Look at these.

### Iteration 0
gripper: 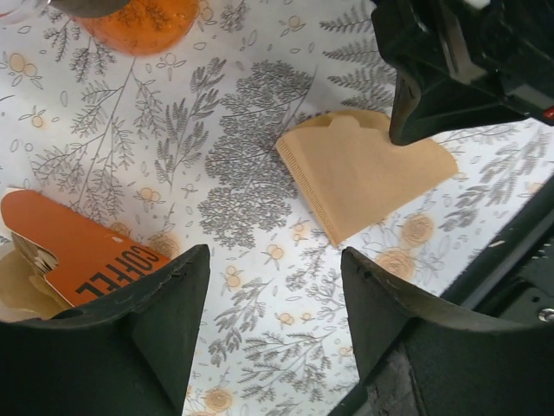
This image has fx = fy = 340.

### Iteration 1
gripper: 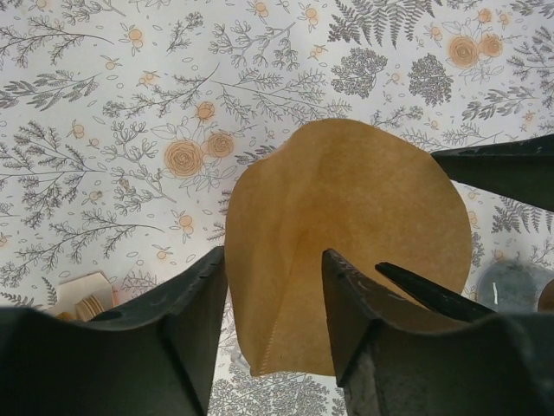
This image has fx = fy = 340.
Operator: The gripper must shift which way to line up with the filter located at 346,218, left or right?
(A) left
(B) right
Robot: B
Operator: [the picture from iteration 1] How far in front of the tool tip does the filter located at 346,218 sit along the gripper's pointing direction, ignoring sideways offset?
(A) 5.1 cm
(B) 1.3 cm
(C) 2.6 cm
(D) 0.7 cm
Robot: C
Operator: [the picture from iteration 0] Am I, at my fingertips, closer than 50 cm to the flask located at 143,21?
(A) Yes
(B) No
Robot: A
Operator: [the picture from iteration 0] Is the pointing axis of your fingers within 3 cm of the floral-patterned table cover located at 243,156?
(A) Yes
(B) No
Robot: B
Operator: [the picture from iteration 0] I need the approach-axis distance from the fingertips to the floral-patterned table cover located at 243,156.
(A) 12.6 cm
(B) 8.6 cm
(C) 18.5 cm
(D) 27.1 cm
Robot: A
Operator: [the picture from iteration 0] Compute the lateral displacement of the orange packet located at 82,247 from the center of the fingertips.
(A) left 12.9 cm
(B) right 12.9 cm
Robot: A
